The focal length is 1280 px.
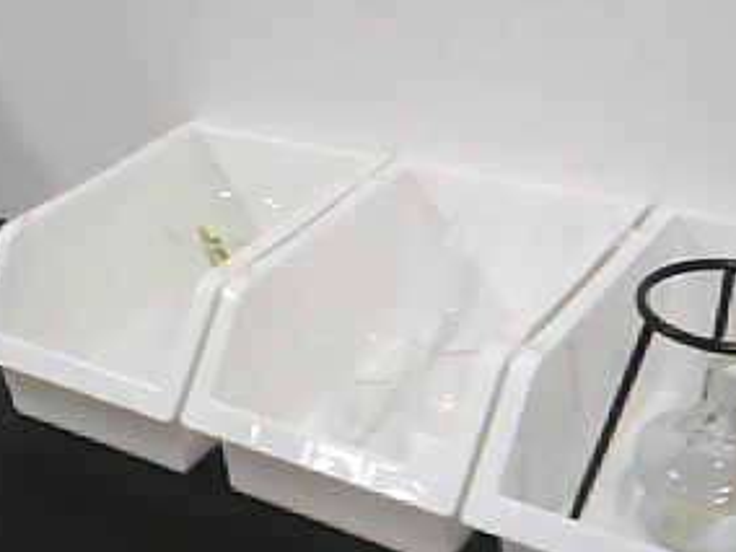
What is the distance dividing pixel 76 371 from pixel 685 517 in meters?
0.318

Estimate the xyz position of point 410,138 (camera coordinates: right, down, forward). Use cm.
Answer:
(2.5, -8.3, 79.1)

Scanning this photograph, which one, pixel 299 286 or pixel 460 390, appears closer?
pixel 299 286

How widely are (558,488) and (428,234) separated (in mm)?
217

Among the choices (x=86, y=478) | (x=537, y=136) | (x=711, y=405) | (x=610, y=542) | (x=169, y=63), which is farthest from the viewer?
(x=169, y=63)

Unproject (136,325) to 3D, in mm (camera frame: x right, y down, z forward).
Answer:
(-150, 32, 825)

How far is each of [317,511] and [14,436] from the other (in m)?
0.203

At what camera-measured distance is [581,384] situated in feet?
2.037

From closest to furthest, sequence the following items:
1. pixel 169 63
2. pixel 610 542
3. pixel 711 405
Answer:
pixel 610 542 → pixel 711 405 → pixel 169 63

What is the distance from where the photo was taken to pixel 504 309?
0.787 meters

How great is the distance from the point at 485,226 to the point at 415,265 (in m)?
0.047

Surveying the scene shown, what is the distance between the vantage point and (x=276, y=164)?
0.837m

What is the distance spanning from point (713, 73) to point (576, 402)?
0.190 meters

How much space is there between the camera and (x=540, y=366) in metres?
0.587

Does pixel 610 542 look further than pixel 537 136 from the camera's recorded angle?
No

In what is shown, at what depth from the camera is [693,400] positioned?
2.025 feet

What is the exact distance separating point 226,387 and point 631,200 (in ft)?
0.823

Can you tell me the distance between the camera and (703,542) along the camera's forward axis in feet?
2.042

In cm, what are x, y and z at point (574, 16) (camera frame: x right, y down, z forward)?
(10.8, -13.7, 70.7)

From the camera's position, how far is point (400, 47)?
0.767 meters

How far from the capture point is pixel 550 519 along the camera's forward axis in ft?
1.839

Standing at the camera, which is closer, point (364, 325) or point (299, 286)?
point (299, 286)

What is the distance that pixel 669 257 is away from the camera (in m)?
0.697
